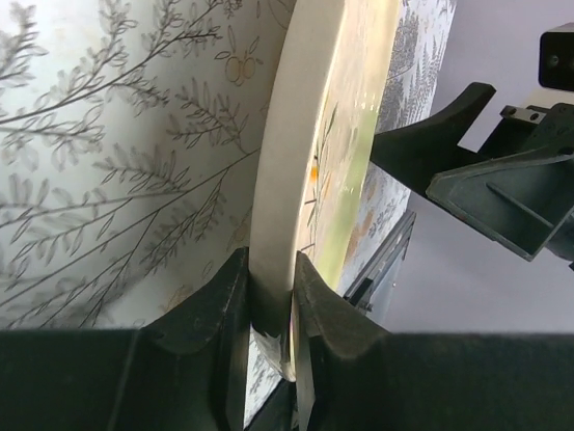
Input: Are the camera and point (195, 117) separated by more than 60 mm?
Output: Yes.
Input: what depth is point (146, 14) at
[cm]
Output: Roughly 11 cm.
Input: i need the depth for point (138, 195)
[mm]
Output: Roughly 129 mm.
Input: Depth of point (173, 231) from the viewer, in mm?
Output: Roughly 150 mm.
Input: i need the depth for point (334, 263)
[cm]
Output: Roughly 26 cm.
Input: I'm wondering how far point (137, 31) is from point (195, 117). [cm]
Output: Roughly 4 cm.
